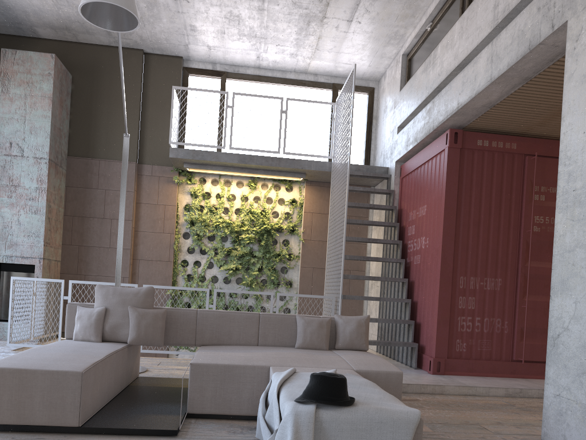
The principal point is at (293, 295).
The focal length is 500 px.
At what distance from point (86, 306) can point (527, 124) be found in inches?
216

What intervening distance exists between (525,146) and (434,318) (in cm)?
248

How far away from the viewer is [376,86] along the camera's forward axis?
9.51 meters

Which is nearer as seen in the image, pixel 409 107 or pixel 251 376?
pixel 251 376

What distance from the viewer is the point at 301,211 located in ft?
30.7

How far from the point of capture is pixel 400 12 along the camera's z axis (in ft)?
23.6

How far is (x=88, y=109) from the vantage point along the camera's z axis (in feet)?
28.6

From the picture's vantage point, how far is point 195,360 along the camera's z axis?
3.93 meters

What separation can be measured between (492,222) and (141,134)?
6132 mm

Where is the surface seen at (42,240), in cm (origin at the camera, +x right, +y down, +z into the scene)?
(-394, -87, 788)

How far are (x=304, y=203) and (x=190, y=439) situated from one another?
6486 mm

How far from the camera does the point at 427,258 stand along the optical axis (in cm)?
681

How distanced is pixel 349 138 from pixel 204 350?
4057 mm

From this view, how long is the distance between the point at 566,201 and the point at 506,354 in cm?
314

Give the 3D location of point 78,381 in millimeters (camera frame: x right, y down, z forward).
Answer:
(-1398, 558, 3274)

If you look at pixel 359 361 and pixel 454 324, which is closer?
pixel 359 361

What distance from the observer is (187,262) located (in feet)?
30.7

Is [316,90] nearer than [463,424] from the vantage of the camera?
No

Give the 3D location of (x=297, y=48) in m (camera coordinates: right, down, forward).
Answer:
(0.08, -4.15, 8.44)

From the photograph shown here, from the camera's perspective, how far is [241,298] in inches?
365

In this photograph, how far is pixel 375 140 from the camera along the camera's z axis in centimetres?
951

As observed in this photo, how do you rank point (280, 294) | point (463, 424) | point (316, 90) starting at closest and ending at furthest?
1. point (463, 424)
2. point (280, 294)
3. point (316, 90)

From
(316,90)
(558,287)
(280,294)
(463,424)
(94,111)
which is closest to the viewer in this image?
(558,287)
